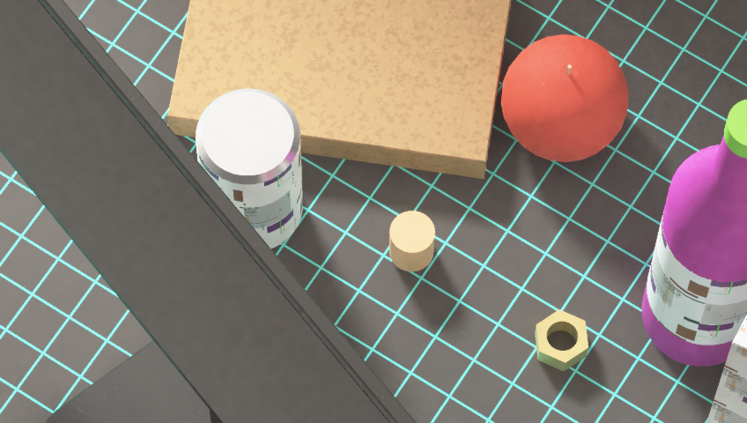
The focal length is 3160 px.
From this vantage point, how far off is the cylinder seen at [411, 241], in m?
2.06 metres
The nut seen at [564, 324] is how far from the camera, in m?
2.06 metres
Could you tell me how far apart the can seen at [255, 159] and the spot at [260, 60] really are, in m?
0.15 metres
